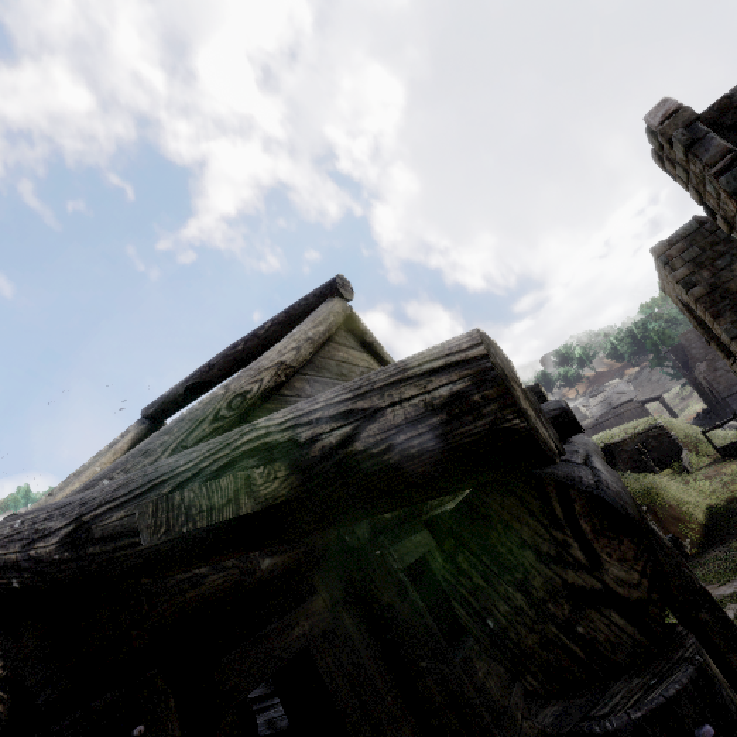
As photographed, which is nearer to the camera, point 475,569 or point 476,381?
point 476,381

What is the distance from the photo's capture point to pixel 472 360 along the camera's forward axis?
3.93 feet

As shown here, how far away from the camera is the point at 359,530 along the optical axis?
13.8ft

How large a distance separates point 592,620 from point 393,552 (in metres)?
3.17

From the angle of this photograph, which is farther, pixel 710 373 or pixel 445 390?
pixel 710 373

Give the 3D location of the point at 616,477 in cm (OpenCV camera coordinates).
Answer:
(95, 42, 172)

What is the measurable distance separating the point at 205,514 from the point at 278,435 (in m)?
0.33

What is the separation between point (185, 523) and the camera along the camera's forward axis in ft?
3.97

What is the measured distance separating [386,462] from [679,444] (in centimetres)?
3424

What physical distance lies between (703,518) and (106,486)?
74.9ft

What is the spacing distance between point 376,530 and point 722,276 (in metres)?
16.2

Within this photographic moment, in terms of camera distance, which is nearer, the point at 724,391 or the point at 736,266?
the point at 736,266

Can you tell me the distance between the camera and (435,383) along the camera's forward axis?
4.01 feet

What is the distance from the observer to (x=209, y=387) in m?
8.29

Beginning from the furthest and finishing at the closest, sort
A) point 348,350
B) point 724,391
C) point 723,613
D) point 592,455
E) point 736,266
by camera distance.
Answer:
point 724,391 → point 736,266 → point 348,350 → point 723,613 → point 592,455

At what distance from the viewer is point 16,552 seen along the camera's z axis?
186 cm

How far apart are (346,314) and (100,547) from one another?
533 cm

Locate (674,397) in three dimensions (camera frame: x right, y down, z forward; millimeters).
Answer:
(50870, 4883, 74232)

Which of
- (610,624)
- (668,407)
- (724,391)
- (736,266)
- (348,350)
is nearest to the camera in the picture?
(610,624)

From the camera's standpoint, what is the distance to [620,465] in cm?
3103

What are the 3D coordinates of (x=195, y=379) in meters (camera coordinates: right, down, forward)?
(-3.12, 0.20, 8.19)

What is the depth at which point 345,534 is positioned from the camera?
4.01 meters

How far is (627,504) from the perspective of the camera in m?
1.31
